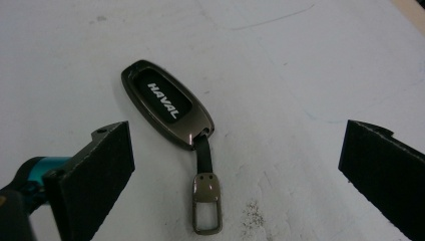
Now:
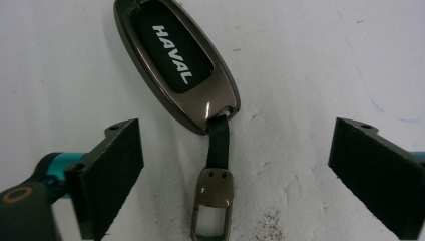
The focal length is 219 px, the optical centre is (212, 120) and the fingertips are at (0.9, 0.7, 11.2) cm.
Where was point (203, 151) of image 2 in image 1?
[193, 163]
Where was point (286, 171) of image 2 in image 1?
[256, 170]
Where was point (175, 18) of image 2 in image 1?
[163, 77]
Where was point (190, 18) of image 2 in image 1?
[172, 76]
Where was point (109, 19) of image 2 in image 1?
[117, 84]
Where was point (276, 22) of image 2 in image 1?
[230, 71]
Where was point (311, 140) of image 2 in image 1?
[270, 145]
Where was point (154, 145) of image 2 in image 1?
[157, 164]
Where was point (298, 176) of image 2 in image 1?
[266, 172]
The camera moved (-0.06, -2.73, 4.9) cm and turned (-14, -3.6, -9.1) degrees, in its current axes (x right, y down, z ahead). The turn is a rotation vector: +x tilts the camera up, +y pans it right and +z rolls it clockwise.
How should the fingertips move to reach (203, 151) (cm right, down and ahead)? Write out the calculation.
Same point in image 1: (193, 163)
Lens distortion: small
Corrected for the turn = (193, 163) rotated by (14, 3.6, 9.1) degrees = (205, 107)
Shift in y = 107 - 151 = -44 px
Pixels from centre = 107 - 120 = -13 px
Depth = (focal length · move down - pixels from centre · move ahead) / shift = (219 · (-2.73) - (-13) · 4.9) / (-44) = (-597.87 - (-63.7)) / (-44) = -534.17 / (-44) = 12.1 cm
Right of the camera = (x - centre x) · depth / focal length = (203 - 212) · 12.1 / 219 = -0.5 cm
Down from the camera = (y - centre y) · depth / focal length = (151 - 120) · 12.1 / 219 = 1.7 cm
From the fingertips = (right, down, depth) - fingertips = (-0.5, 1.7, 12.1) - (0.9, 0.7, 11.2) = (-1.4, 1.0, 0.9) cm
Would closing now pinch that exact spot? maybe
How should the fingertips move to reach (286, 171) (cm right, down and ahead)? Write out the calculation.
Same point in image 1: (256, 170)
Lens distortion: small
Corrected for the turn = (256, 170) rotated by (14, 3.6, 9.1) degrees = (265, 123)
Shift in y = 123 - 171 = -48 px
Pixels from centre = 123 - 120 = 3 px
Depth = (focal length · move down - pixels from centre · move ahead) / shift = (219 · (-2.73) - 3 · 4.9) / (-48) = (-597.87 - 14.7) / (-48) = -612.57 / (-48) = 12.8 cm
Right of the camera = (x - centre x) · depth / focal length = (286 - 212) · 12.8 / 219 = 4.3 cm
Down from the camera = (y - centre y) · depth / focal length = (171 - 120) · 12.8 / 219 = 3.0 cm
From the fingertips = (right, down, depth) - fingertips = (4.3, 3.0, 12.8) - (0.9, 0.7, 11.2) = (3.4, 2.3, 1.6) cm
Would closing now pinch that exact spot? no
